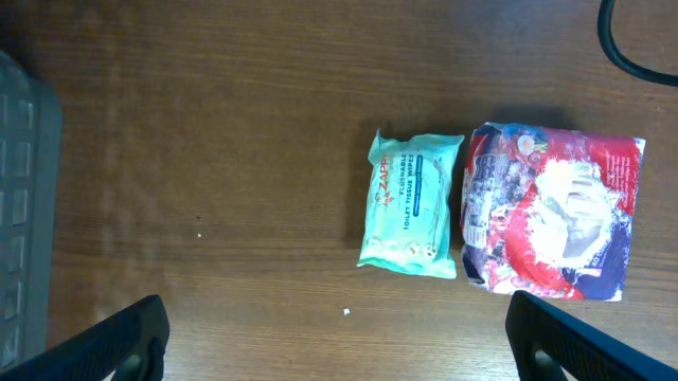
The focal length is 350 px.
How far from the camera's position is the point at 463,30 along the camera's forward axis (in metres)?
0.317

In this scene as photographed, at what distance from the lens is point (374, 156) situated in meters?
0.299

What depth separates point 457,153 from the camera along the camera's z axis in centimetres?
28.8

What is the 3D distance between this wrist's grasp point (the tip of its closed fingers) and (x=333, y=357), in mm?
258

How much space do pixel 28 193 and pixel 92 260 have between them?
7.7 cm

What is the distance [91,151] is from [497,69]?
1.257ft

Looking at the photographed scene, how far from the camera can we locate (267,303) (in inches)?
12.59

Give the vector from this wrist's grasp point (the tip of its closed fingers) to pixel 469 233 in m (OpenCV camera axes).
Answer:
(0.104, 0.000, 0.178)

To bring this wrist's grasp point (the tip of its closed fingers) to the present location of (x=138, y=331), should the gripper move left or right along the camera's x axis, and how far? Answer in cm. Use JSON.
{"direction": "left", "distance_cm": 4.7}

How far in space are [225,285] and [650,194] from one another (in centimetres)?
41.1

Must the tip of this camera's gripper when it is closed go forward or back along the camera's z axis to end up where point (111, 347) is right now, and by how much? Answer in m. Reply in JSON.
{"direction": "back", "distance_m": 0.023}

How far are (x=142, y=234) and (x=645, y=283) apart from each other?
18.78 inches

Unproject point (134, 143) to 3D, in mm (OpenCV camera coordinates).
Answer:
(-190, -44, 314)

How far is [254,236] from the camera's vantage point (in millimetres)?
318

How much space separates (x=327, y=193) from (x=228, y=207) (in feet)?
0.305

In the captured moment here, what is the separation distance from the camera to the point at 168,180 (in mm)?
316

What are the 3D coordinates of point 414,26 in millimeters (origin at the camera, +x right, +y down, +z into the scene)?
(69, -152, 316)

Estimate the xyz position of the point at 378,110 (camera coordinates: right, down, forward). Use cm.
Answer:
(3.5, -7.5, 31.8)

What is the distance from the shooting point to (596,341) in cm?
6.6

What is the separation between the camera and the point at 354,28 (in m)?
0.316

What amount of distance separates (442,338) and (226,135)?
0.908 ft

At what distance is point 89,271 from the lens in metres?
0.316
